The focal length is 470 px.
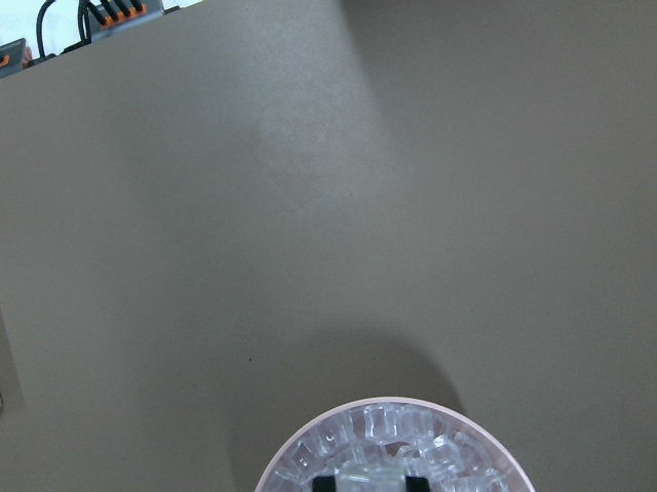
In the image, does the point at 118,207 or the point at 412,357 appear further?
the point at 118,207

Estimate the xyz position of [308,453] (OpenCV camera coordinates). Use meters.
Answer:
(-0.015, 0.147, 0.332)

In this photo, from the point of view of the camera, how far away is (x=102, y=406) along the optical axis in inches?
16.72

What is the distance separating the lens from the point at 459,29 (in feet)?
1.477

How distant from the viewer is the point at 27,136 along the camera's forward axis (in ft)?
1.514

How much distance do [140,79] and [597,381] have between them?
1.647 ft

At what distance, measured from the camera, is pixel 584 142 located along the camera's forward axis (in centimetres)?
43.0

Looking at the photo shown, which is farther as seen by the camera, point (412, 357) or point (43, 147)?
point (43, 147)

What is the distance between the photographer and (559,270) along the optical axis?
1.369 feet

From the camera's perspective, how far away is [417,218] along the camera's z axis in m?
0.430

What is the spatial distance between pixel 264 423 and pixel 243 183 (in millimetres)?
217

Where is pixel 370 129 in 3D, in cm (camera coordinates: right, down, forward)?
(3.8, -10.7, 44.3)

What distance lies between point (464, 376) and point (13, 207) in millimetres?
447

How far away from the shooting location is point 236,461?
1.352 ft

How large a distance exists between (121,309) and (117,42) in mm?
262

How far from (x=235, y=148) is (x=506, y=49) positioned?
0.271 metres

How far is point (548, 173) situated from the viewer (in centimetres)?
42.8

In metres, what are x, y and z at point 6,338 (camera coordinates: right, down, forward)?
(-0.299, 0.087, 0.437)

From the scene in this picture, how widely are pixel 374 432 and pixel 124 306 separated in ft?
0.824

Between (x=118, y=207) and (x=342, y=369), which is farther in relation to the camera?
(x=118, y=207)

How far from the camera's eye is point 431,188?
433 millimetres
